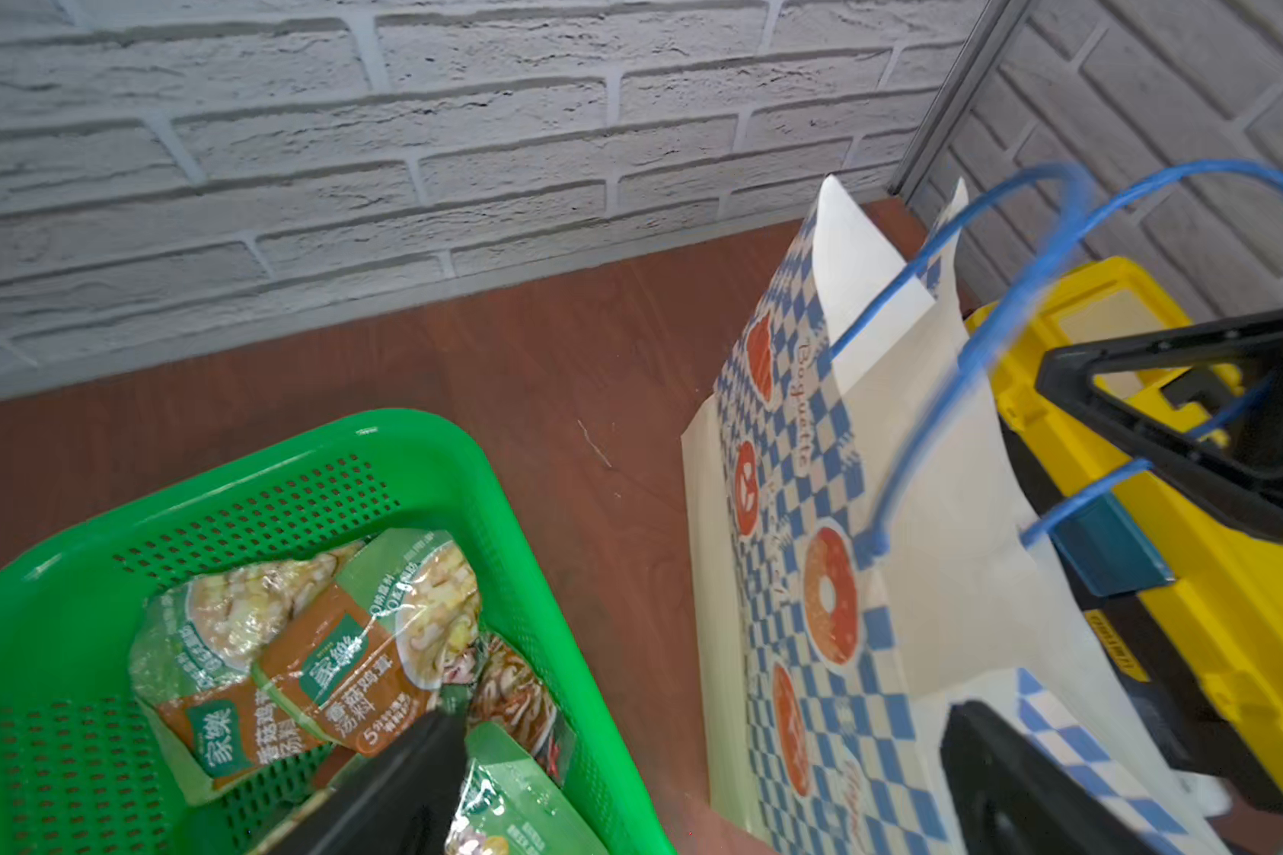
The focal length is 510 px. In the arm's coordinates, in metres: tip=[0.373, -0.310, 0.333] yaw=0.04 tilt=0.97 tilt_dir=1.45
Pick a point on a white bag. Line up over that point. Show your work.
White bag: at (844, 663)
Where the gripper would land: (611, 713)
Gap right in the image ≈ 0.073 m
Gap up in the image ≈ 0.015 m
Image right, in the arm's axes = (cos(yaw), sin(yaw)) = (cos(0.04), sin(0.04)) = (0.999, 0.040)
Image up, in the arm's axes = (-sin(yaw), cos(yaw)) = (-0.040, 0.999)
Move = gap right · image right + gap up · image up = 0.073 · (0.999, 0.040) + 0.015 · (-0.040, 0.999) = (0.072, 0.018) m
New position = tip + move = (0.373, -0.310) + (0.072, 0.018) = (0.445, -0.292) m
Distance to move = √(0.072² + 0.018²) = 0.074 m
Lined up to begin with (within 0.02 m)? 0.074 ≥ 0.02, so no
